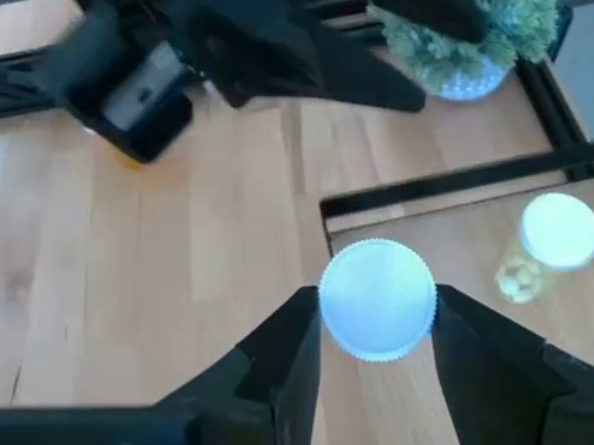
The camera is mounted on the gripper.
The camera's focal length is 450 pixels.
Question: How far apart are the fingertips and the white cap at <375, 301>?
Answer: 0.6 cm

